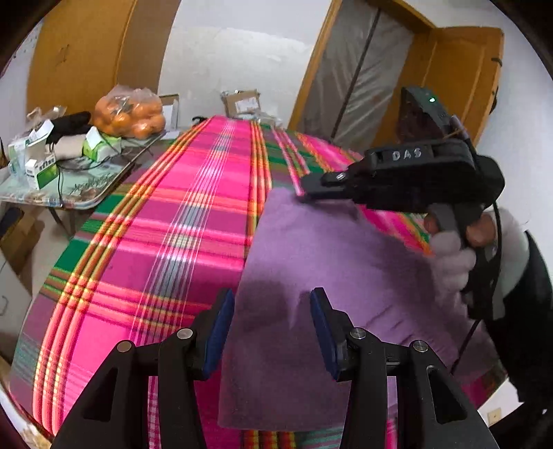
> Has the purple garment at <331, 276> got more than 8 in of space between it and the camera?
No.
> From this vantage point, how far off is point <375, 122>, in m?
1.565 m.
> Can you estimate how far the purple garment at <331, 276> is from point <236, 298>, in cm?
7.8 cm.
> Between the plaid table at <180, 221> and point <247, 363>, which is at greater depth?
The plaid table at <180, 221>.
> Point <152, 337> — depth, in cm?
10.5 cm.
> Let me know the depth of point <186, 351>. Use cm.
6.6 cm.
